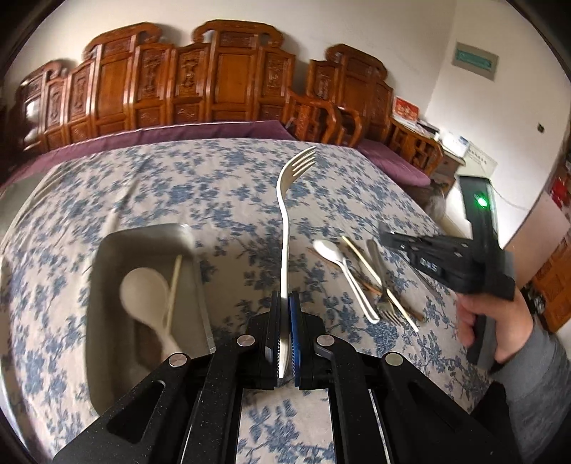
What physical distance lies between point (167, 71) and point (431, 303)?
1401 millimetres

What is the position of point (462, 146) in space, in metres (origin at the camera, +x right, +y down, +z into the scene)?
(1.398, -0.764, 1.181)

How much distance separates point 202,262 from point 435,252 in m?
0.27

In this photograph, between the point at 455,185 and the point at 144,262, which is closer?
the point at 144,262

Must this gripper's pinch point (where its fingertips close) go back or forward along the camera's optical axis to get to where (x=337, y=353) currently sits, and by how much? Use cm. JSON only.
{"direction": "back", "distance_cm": 6.0}

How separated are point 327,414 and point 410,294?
220 millimetres

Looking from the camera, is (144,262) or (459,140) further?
(459,140)

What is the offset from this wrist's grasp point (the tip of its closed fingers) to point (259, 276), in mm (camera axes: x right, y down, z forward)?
(-31, 7, 138)

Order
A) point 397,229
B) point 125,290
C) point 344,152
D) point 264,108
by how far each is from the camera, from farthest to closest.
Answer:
point 264,108
point 344,152
point 397,229
point 125,290

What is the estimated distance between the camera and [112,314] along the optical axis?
18.0 cm

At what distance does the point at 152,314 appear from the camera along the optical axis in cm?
18.5

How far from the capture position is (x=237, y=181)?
41.1 cm

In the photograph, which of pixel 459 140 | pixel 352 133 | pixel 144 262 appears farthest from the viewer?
pixel 459 140

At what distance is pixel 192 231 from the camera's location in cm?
29.8

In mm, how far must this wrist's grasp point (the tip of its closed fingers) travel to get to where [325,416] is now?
143

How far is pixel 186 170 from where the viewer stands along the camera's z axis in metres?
0.41

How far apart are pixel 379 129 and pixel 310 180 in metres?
1.28

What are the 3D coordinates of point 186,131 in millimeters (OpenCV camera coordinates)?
(-466, -527, 864)

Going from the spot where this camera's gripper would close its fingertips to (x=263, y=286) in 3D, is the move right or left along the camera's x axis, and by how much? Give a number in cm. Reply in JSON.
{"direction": "left", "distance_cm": 2.5}

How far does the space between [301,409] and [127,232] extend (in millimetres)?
265

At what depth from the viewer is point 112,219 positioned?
0.28 metres

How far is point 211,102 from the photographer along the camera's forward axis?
3.151 ft

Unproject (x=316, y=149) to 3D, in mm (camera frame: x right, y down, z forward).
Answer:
(97, -288, 632)

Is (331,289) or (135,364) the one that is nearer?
(135,364)

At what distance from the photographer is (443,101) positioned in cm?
124.4

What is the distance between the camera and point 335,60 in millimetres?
1004

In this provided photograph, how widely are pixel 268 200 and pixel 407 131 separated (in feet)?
4.44
